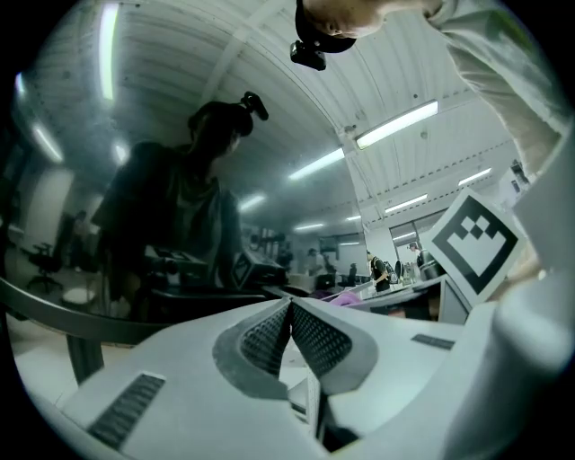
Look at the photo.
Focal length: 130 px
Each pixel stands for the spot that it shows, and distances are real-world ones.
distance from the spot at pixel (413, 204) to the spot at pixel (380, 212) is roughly 1.3 m
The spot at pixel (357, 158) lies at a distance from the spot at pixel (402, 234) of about 3.5 m.
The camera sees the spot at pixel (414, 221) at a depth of 3.7 m.
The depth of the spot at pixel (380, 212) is 3.8 m.
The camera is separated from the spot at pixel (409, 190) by 2.6 m.
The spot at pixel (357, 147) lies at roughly 1.5 m from the camera.
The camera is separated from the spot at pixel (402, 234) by 3.8 m.
